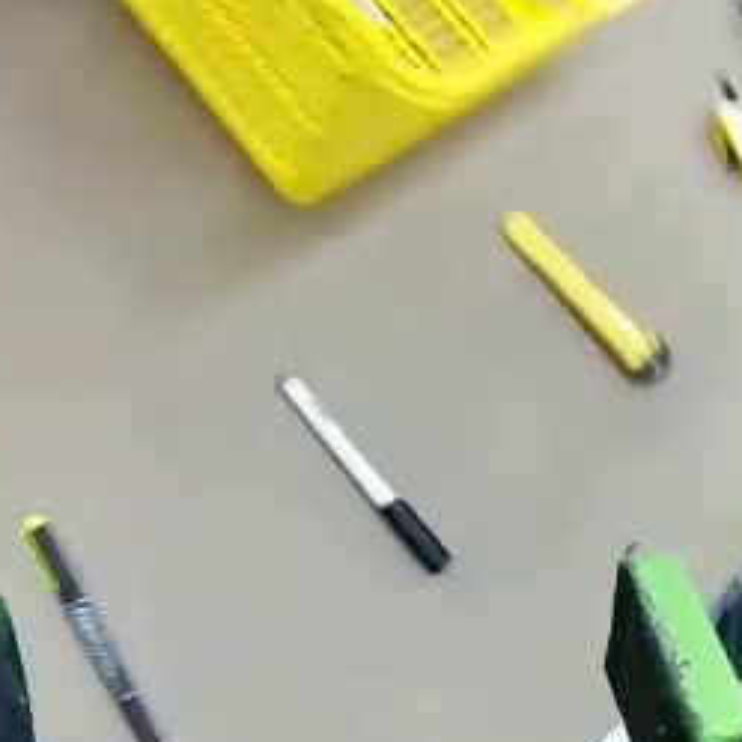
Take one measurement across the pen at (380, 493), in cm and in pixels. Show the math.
Real size ≈ 13.9 cm
Edge pixels: (284, 377), (442, 567)
Size in pixels = √((442 - 284)² + (567 - 377)²) = 247 px
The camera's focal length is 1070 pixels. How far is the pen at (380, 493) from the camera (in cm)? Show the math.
Distance from the camera = focal length × real size / size in pixels = 1070 × 13.9 / 247 = 60.2 cm
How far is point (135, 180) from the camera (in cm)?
61.6
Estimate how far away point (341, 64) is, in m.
0.491
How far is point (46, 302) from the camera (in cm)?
57.2
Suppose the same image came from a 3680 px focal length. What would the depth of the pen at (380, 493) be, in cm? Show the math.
Distance from the camera = focal length × real size / size in pixels = 3680 × 13.9 / 247 = 207.1 cm
